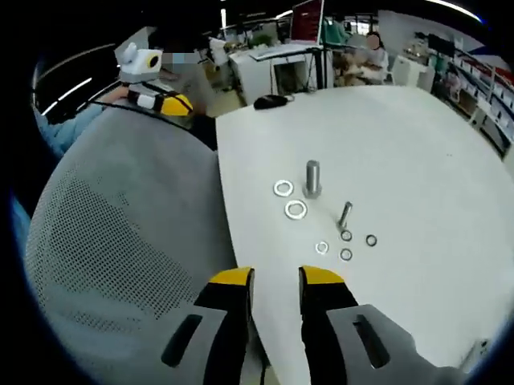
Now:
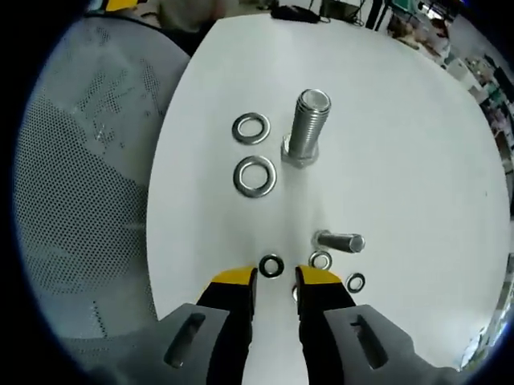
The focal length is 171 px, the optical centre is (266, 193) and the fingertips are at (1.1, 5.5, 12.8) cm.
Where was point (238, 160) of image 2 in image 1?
[284, 206]
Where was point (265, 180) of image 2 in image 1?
[301, 210]
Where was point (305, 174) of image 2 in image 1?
[320, 199]
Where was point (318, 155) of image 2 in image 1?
[321, 188]
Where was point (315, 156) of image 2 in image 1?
[320, 189]
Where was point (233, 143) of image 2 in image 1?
[277, 199]
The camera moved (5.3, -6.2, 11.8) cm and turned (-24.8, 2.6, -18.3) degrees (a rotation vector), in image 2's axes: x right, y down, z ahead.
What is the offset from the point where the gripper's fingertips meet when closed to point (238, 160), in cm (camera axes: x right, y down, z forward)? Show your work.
Same point in image 1: (284, 206)
Lens distortion: small
With the camera's turn undone = (284, 206) rotated by (24.8, -2.6, 18.3) degrees = (284, 135)
Parallax in x = 284 - 238 = 46 px
Pixels from centre = 284 - 266 = 18 px
Depth = (focal length * move right - pixels from centre * move ahead) / parallax = (171 * 5.3 - 18 * 11.8) / 46 = (906.3 - 212.4) / 46 = 693.9 / 46 = 15.1 cm
Right of the camera = (x - centre x) * depth / focal length = (238 - 266) * 15.1 / 171 = -2.5 cm
Down from the camera = (y - centre y) * depth / focal length = (160 - 193) * 15.1 / 171 = -2.9 cm
Offset = (right, down, depth) - fingertips = (-2.5, -2.9, 15.1) - (1.1, 5.5, 12.8) = (-3.6, -8.4, 2.3) cm
Between the fingers? no
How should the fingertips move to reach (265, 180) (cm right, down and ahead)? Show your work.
Same point in image 1: (301, 210)
Lens distortion: small
With the camera's turn undone = (301, 210) rotated by (24.8, -2.6, 18.3) degrees = (299, 145)
Parallax in y = 145 - 180 = -35 px
Pixels from centre = 145 - 193 = -48 px
Depth = (focal length * move down - pixels from centre * move ahead) / parallax = (171 * (-6.2) - (-48) * 11.8) / (-35) = (-1060.2 - (-566.4)) / (-35) = -493.8 / (-35) = 14.1 cm
Right of the camera = (x - centre x) * depth / focal length = (265 - 266) * 14.1 / 171 = -0.1 cm
Down from the camera = (y - centre y) * depth / focal length = (180 - 193) * 14.1 / 171 = -1.1 cm
Offset = (right, down, depth) - fingertips = (-0.1, -1.1, 14.1) - (1.1, 5.5, 12.8) = (-1.2, -6.6, 1.3) cm
Between the fingers? no
